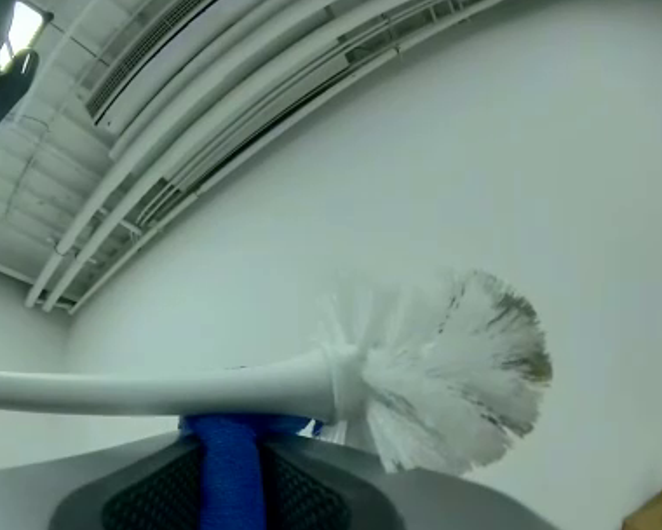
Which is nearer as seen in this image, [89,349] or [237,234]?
[237,234]

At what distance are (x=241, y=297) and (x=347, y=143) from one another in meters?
0.825

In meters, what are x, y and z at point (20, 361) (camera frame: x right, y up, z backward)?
(-2.496, -0.750, -1.078)

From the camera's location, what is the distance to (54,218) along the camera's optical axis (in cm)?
133.9

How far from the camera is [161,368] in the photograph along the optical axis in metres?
1.012

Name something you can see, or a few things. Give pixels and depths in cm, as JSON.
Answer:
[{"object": "cloth", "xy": [222, 494], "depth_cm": 6.6}]

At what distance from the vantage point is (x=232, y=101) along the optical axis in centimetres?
115.6

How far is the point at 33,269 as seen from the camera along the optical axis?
1.412m

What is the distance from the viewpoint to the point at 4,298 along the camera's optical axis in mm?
1144

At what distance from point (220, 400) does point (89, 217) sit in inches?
72.96

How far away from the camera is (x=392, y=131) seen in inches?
44.15

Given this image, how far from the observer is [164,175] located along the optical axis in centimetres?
133.0

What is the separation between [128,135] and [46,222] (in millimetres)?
1225

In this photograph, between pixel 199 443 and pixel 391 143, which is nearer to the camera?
pixel 199 443

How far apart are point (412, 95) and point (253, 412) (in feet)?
4.721

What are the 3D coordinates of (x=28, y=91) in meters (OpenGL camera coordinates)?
(-1.395, 1.009, -0.659)

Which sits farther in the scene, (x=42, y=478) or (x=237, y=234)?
(x=237, y=234)

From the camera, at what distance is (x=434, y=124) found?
1.053m
